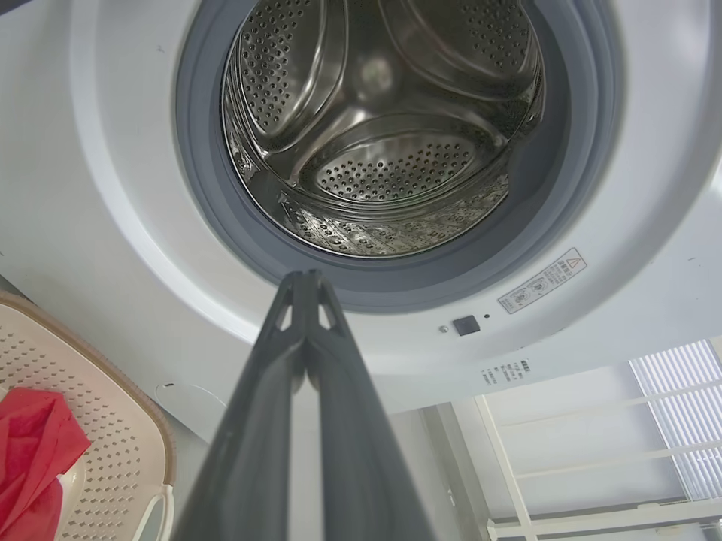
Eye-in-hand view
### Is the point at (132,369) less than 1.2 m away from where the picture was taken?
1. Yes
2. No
1

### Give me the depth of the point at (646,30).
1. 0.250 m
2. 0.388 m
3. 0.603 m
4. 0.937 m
1

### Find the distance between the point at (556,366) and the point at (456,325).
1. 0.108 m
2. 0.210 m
1

